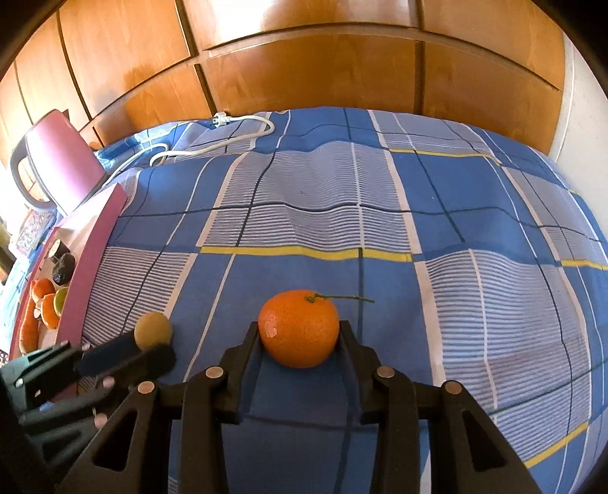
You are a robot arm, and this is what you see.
[request] Toward which side of the image, left or right, must the green fruit at pixel column 152, row 328 move to be horizontally centred?
[reply] Right
[request] If the robot picked up the green fruit at pixel column 152, row 328, would it need to carry it left or right to reach the orange at pixel column 298, row 330?
[reply] Right
[request] Is the orange at pixel column 298, row 330 slimmer than 8 cm?
[reply] Yes
